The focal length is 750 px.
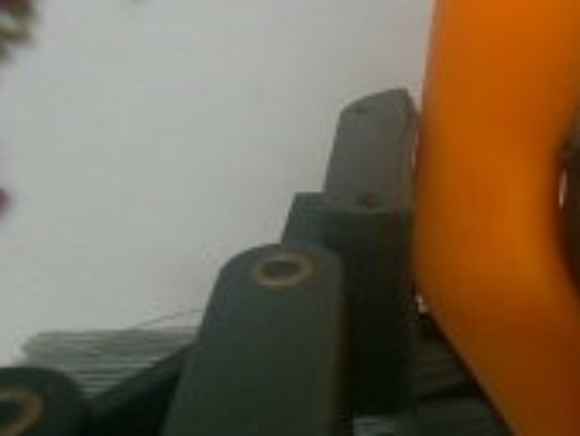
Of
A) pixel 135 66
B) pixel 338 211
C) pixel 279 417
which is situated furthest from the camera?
pixel 135 66

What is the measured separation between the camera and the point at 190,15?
18.3 centimetres

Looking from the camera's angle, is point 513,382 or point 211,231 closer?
point 513,382

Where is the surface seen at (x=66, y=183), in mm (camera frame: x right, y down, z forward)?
(-46, -8, 170)

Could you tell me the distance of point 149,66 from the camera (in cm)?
17.9

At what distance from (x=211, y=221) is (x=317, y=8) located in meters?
0.057

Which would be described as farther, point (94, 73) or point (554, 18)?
point (94, 73)

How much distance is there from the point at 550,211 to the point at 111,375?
0.285 ft

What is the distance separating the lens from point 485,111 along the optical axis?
0.087 m

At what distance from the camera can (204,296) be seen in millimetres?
153

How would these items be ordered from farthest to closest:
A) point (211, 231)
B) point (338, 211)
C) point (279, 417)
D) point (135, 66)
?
point (135, 66), point (211, 231), point (338, 211), point (279, 417)

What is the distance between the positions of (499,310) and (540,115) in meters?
0.025

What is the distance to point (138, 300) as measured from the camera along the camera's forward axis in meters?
0.156

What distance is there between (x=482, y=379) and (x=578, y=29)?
0.048 metres

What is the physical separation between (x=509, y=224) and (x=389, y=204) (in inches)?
0.88

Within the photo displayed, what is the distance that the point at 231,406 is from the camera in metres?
0.057

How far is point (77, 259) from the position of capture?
162 mm

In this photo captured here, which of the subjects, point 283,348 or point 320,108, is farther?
point 320,108

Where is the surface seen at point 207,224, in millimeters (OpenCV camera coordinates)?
(-16, 1, 159)

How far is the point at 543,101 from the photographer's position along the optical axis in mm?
85

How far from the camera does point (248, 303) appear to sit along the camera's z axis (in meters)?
0.070

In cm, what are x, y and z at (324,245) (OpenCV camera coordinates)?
(0.4, 0.3, 7.7)

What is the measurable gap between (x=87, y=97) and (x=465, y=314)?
0.115 metres
